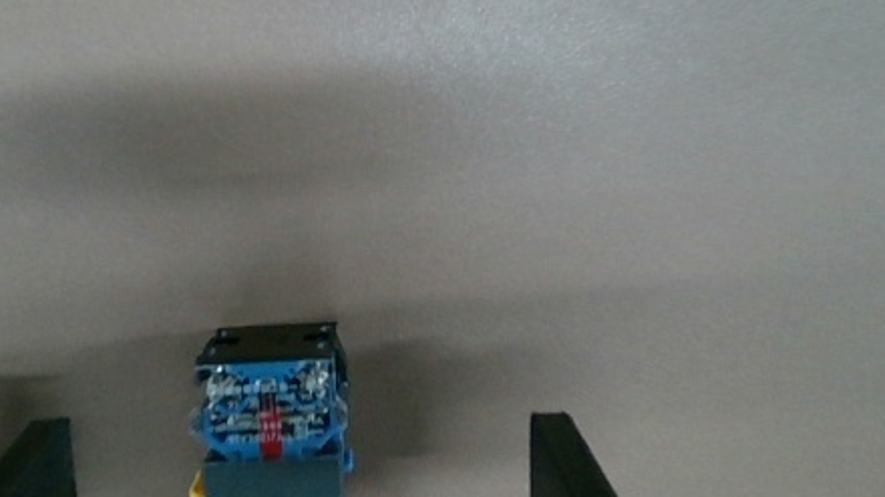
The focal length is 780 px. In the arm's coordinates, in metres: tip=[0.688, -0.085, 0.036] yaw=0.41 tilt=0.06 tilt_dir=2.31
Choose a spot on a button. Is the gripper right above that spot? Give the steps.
Button: pixel (278, 465)
Where the gripper would land: (307, 392)
Offset right in the picture ≈ -0.008 m
Offset up in the picture ≈ -0.017 m
Picture right, in the arm's axes = (cos(yaw), sin(yaw)) = (cos(0.41), sin(0.41)) = (0.917, 0.399)
Picture up, in the arm's axes = (-sin(yaw), cos(yaw)) = (-0.399, 0.917)
Move = offset right × picture right + offset up × picture up = -0.008 × (0.917, 0.399) + (-0.017) × (-0.399, 0.917) = (-0.001, -0.019) m
Goal = tip + move = (0.688, -0.085) + (-0.001, -0.019) = (0.687, -0.104) m
Length of the move = √((-0.001)² + (-0.019)²) = 0.019 m
Lined up (within 0.02 m)? 0.019 < 0.02, so yes
